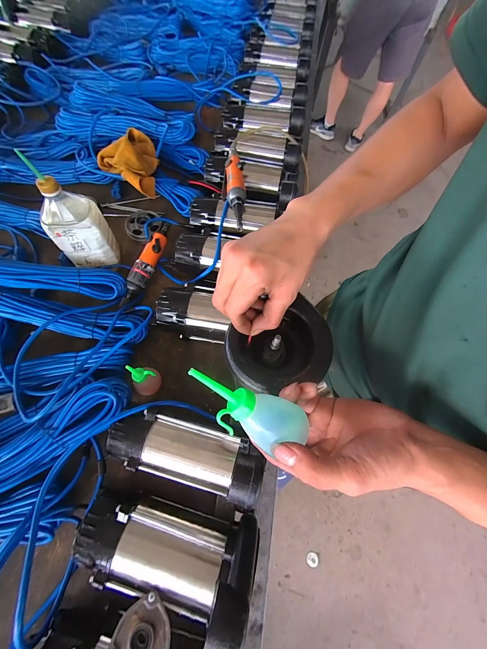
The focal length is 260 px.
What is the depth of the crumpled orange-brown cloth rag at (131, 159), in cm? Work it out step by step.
Opposite edges: (96, 157), (156, 192)
Physical size ~ 17.1 cm
Apparent size = sqrt((156 - 96)**2 + (192 - 157)**2) = 69 px
Distance = focal length * physical size / apparent size = 260 * 17.1 / 69 = 64.4 cm
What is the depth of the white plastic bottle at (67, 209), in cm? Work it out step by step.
Opposite edges: (17, 149), (91, 267)
Physical size ~ 26.1 cm
Apparent size = sqrt((91 - 17)**2 + (267 - 149)**2) = 139 px
Distance = focal length * physical size / apparent size = 260 * 26.1 / 139 = 48.8 cm
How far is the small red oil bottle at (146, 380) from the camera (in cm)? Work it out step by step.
Opposite edges: (125, 366), (159, 389)
Physical size ~ 7.2 cm
Apparent size = sqrt((159 - 125)**2 + (389 - 366)**2) = 41 px
Distance = focal length * physical size / apparent size = 260 * 7.2 / 41 = 45.7 cm
